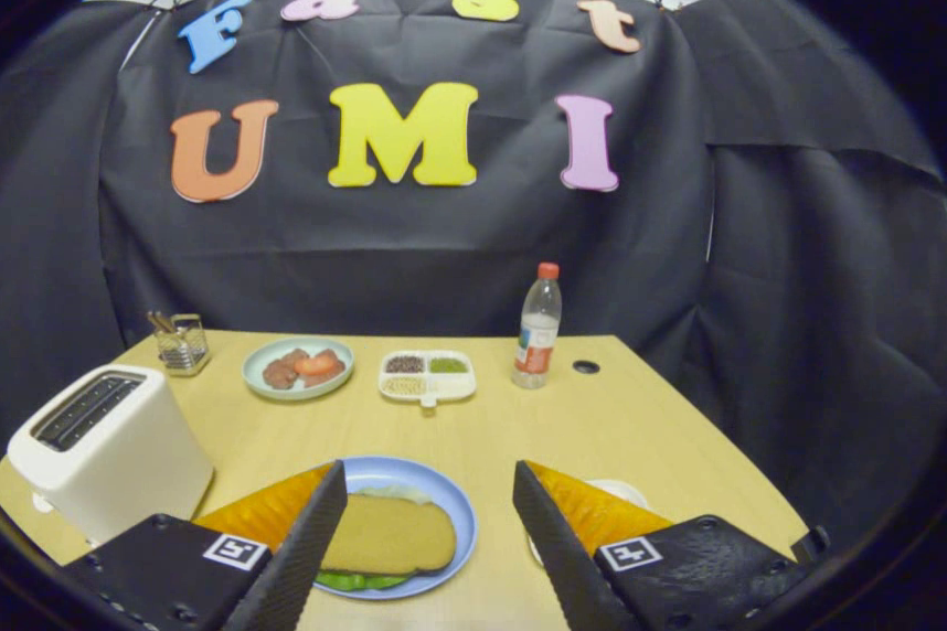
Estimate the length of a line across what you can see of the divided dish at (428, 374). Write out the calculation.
Real size ~ 16.7 cm
Edge pixels: (378, 378), (476, 378)
Size in pixels = 476 - 378 = 98 px
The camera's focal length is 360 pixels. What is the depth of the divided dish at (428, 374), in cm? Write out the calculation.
Distance from the camera = focal length * real size / size in pixels = 360 * 16.7 / 98 = 61.3 cm
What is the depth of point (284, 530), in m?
0.080
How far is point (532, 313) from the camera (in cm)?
55.7
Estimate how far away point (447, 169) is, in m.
0.788
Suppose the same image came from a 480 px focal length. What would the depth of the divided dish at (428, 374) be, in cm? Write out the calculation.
Distance from the camera = focal length * real size / size in pixels = 480 * 16.7 / 98 = 81.8 cm
